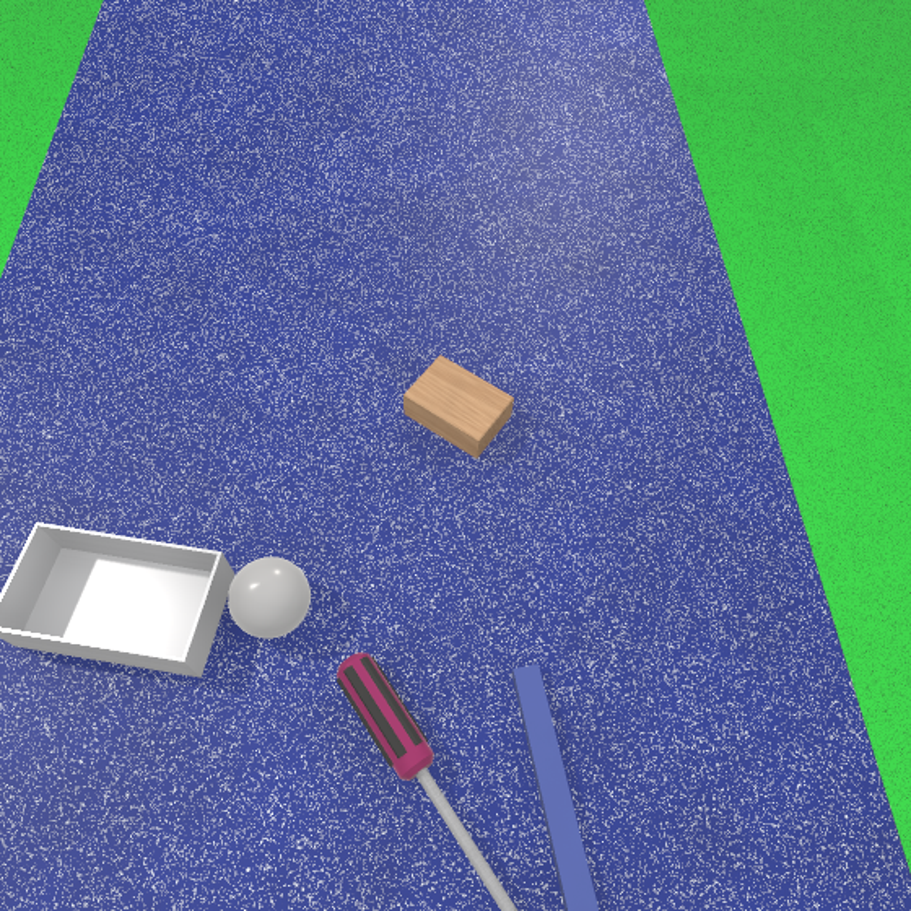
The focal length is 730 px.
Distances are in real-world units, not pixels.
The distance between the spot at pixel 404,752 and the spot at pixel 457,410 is 20.0 cm.
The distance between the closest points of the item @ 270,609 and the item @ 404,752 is 3.1 cm.
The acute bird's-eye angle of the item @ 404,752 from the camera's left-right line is 54°.
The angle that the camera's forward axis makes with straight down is 30°.
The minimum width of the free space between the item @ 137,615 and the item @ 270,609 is 0.8 cm.
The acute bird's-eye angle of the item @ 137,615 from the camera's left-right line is 9°.
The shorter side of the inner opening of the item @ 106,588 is 5.6 cm.
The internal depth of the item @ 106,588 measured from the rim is 3.0 cm.
